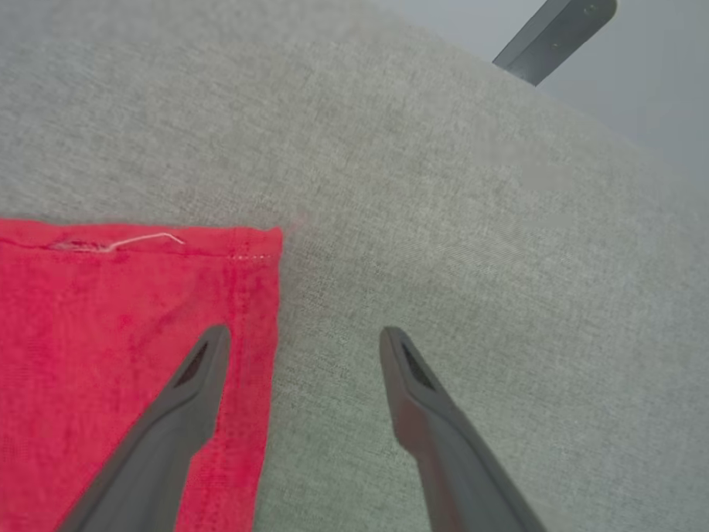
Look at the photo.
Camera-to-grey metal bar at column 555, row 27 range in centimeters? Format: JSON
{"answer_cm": 46.5}

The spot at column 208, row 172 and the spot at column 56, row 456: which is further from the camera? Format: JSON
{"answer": "spot at column 208, row 172"}

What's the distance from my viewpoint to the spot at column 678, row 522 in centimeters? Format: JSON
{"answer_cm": 20.0}

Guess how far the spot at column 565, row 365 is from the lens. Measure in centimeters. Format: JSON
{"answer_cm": 18.9}

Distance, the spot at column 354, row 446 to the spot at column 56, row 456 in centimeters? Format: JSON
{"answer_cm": 10.4}

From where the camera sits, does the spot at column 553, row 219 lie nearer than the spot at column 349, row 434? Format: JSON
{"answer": false}

